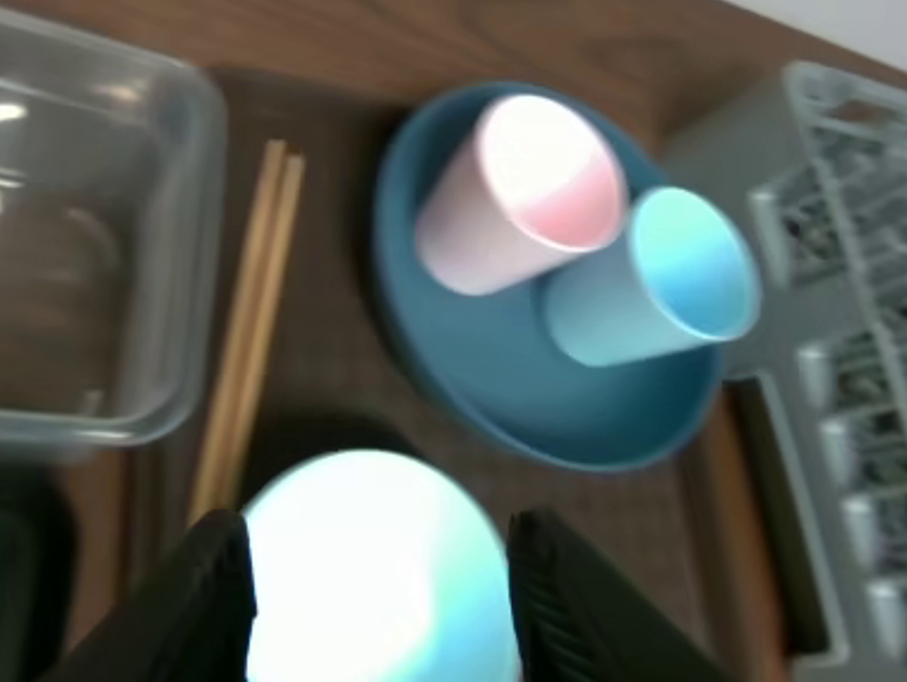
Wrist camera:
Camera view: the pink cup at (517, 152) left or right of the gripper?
right
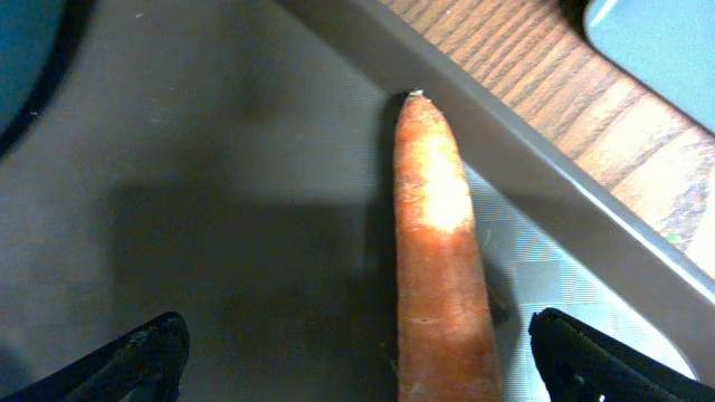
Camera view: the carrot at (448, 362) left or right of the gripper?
right
